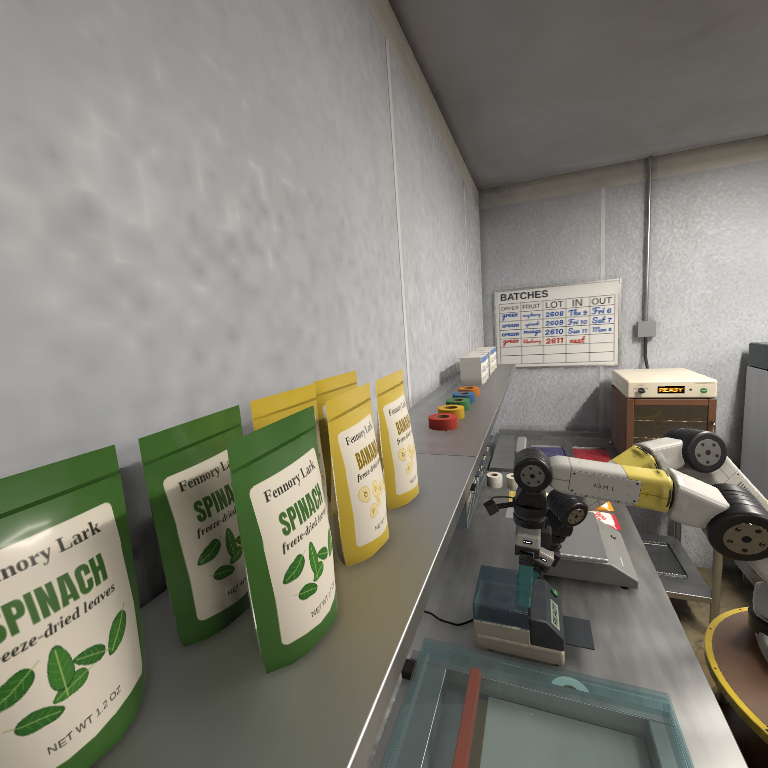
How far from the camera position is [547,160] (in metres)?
2.312

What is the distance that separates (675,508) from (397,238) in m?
0.904

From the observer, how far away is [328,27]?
75.4 centimetres

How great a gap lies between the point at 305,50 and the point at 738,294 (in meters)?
2.803

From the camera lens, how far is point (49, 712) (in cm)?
22.2

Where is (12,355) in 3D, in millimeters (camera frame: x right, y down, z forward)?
(-279, -21, 292)

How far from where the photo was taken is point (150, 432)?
395 millimetres

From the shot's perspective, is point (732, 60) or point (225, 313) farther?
point (732, 60)

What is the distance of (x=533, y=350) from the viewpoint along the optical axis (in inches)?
109.75

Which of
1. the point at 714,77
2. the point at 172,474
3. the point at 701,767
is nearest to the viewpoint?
the point at 172,474

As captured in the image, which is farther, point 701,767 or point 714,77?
point 714,77

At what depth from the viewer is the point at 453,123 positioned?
1.796 meters

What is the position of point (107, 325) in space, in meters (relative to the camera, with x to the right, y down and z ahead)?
(-0.254, -0.054, 0.357)

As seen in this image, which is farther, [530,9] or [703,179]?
[703,179]

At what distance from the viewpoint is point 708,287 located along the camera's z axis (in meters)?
2.378

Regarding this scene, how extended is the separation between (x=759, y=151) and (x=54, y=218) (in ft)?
10.698

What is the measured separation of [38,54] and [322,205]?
448mm

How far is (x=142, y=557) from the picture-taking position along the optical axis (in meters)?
0.385

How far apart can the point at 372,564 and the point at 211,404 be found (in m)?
0.264

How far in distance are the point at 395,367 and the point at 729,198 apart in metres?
2.540

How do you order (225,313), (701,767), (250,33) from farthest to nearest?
(701,767) > (250,33) > (225,313)

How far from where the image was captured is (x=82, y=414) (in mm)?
336

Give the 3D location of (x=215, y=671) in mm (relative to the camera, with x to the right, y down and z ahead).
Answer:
(-131, 224, 303)
